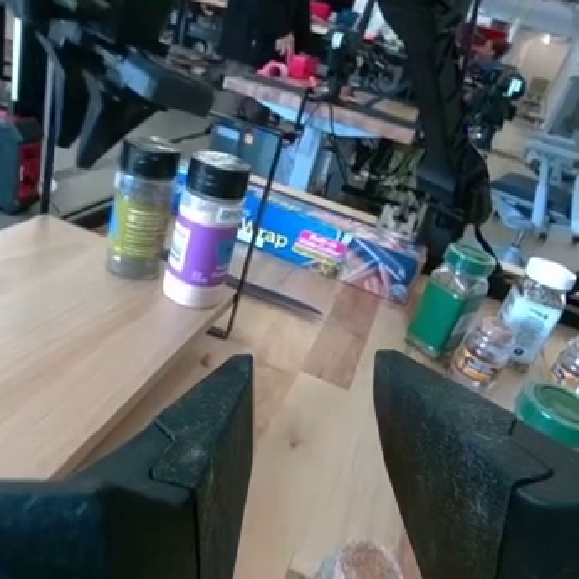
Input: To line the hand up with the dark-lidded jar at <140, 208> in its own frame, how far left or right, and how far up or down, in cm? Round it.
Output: Go 10 centimetres left and 3 centimetres down.
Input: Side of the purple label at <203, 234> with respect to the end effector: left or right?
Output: Left, judging by the image.
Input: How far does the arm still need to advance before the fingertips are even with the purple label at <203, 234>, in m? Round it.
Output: About 0.28 metres along the axis.
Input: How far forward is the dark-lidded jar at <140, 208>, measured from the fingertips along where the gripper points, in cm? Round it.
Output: About 31 centimetres along the axis.
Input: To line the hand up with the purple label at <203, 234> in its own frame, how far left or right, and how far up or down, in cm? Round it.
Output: Go 5 centimetres left and 4 centimetres down.
